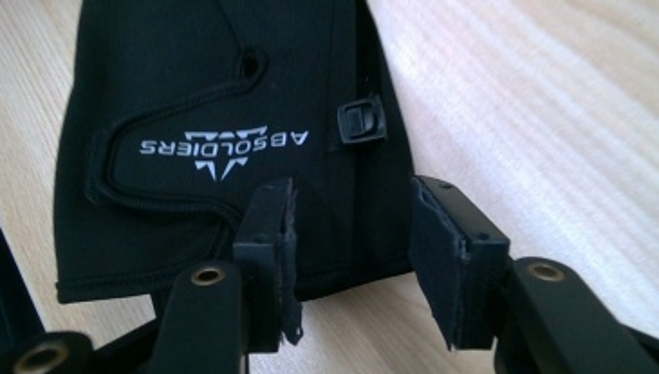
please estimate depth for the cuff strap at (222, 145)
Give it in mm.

106mm

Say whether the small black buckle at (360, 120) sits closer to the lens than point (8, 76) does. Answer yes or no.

yes

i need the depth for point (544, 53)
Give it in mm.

145mm

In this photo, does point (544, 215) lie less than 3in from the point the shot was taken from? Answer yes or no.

no

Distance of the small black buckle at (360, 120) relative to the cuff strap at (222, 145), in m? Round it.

0.04m

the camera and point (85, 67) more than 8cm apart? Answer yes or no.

yes

